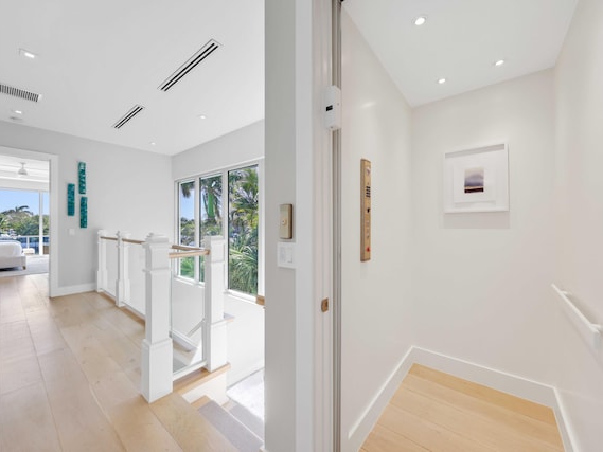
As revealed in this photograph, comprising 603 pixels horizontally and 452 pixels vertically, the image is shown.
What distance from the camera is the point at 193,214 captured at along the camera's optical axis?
507 centimetres

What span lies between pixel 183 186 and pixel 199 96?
9.32 ft

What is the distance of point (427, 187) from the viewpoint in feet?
7.17

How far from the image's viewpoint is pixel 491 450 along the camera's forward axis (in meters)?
1.38

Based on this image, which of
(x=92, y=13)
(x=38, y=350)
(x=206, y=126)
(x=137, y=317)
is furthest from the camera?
(x=206, y=126)

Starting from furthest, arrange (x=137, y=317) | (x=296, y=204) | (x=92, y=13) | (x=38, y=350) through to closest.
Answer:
(x=137, y=317)
(x=38, y=350)
(x=92, y=13)
(x=296, y=204)

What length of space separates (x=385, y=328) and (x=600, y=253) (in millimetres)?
1115

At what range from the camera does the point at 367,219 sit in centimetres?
146

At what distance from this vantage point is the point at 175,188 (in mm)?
5410

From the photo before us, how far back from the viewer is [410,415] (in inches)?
63.8

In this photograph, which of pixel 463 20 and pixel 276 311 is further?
pixel 463 20

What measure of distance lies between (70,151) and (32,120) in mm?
638

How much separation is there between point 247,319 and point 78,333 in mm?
1928

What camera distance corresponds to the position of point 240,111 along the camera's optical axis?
10.8 feet

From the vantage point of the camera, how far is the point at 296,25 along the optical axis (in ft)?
3.40

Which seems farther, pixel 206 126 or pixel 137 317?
pixel 206 126

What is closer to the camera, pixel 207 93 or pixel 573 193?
pixel 573 193

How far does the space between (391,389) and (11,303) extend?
511 centimetres

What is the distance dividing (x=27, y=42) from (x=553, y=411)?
4.71m

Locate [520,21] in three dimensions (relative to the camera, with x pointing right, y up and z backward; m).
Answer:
(1.17, 1.09, -1.36)

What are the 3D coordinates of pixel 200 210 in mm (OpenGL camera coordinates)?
(-1938, 307, -4899)

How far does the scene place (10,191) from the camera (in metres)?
7.56

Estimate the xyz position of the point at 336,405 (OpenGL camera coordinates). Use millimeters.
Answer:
(152, -780, -1102)
